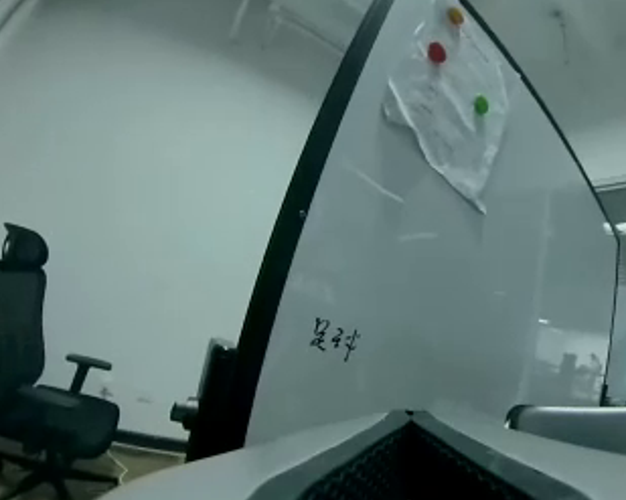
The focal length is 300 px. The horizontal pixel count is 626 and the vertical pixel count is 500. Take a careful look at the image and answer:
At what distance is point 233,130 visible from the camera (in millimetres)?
2191

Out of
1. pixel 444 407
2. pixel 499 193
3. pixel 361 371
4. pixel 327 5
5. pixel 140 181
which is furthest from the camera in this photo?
pixel 327 5

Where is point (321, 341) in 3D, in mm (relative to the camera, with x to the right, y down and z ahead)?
(5, 78, 261)

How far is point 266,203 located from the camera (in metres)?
2.272

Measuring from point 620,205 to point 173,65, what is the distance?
3098mm

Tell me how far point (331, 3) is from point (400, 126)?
8.511 feet

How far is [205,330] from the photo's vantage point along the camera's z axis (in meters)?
2.071

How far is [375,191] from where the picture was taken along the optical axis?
29.3cm

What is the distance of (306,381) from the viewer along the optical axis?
253 millimetres

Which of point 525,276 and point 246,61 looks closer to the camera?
point 525,276

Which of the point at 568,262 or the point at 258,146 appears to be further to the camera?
the point at 258,146

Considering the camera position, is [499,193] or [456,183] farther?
[499,193]

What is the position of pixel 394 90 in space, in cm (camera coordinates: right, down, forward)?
(8.0, -17.6, 30.5)

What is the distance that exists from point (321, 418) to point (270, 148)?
7.400 feet

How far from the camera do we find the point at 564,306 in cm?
50.0

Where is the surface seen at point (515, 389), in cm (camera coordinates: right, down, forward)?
(32.3, 23.6, 40.0)

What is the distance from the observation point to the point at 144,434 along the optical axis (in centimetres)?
186.6

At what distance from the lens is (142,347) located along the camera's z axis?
1912 millimetres

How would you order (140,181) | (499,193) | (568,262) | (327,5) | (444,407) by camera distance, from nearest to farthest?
(444,407), (499,193), (568,262), (140,181), (327,5)

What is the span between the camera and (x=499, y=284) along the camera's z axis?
15.00 inches

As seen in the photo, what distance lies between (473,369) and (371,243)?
0.234 metres

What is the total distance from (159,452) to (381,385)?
2.330m

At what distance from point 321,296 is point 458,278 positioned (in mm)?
187
